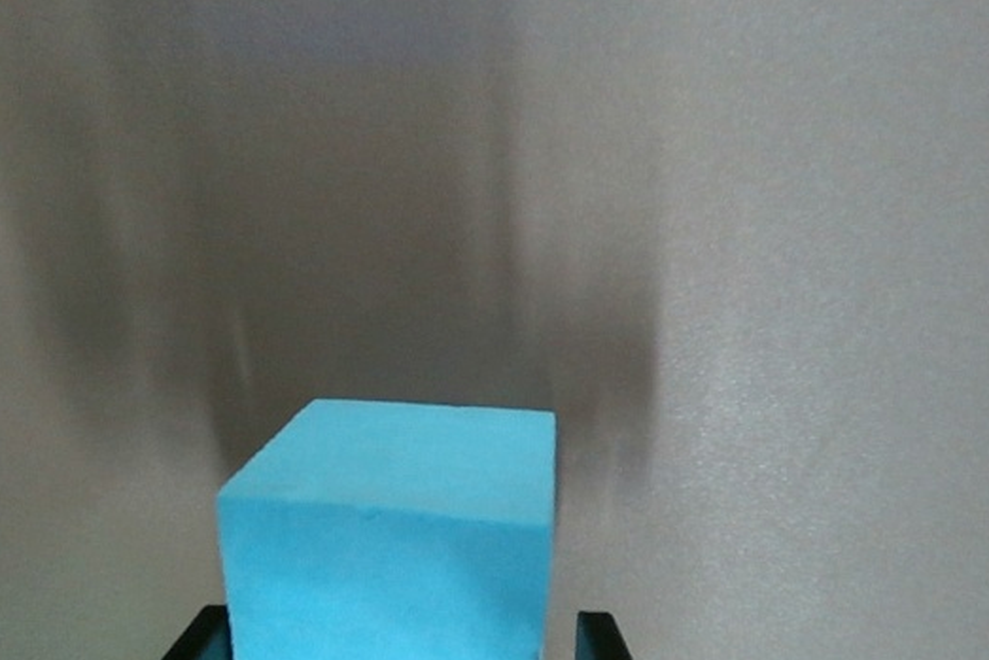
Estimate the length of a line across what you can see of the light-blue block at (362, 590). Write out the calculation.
Actual size ≈ 5.7 cm
Edge pixels: (226, 582), (545, 602)
Apparent size = √((545 − 226)² + (602 − 582)²) = 320 px
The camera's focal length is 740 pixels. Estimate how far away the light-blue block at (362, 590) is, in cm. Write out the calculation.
Distance from the camera = focal length × actual size ÷ apparent size = 740 × 5.7 ÷ 320 = 13.2 cm
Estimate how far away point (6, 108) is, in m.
0.17
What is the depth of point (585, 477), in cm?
18.1
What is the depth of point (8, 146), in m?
0.18
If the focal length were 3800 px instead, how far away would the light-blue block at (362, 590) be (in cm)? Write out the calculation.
Distance from the camera = focal length × actual size ÷ apparent size = 3800 × 5.7 ÷ 320 = 67.7 cm
